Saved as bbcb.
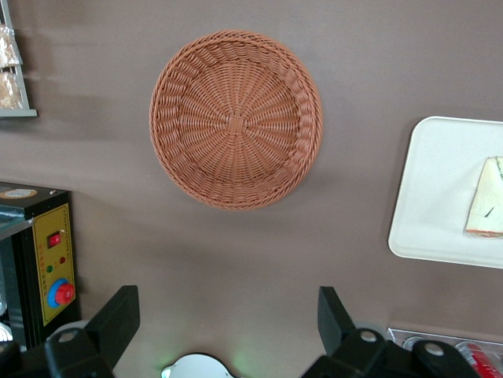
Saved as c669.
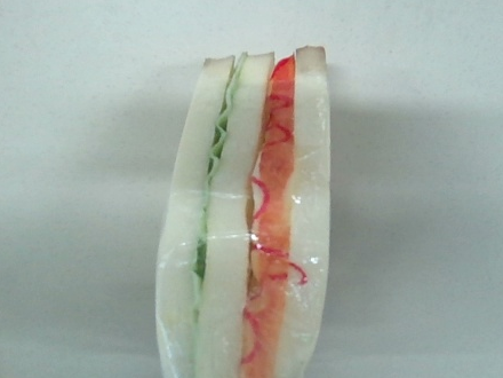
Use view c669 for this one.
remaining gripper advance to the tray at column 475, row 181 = 65 millimetres
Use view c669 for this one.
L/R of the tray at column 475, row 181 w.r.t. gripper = right
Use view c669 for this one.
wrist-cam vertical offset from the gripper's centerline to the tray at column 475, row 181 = up: 68 millimetres
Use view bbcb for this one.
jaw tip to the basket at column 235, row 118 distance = 425 millimetres
